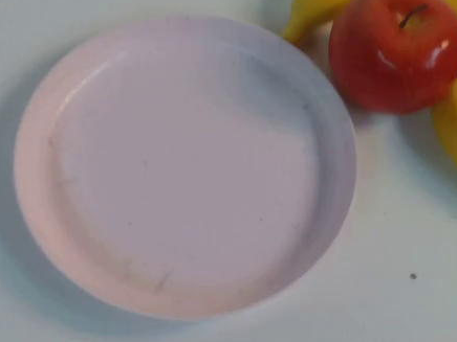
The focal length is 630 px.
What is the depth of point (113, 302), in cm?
30.8
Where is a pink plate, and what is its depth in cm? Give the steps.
Position in the image: (185, 165)
Edges: (14, 168), (356, 168)
Span in pixels = 356 − 14 = 342 px
Actual span ≈ 18.4 cm
Depth = focal length × actual span / span in pixels = 630 × 18.4 / 342 = 33.9 cm
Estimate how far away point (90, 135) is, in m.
0.355
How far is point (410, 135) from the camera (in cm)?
38.8
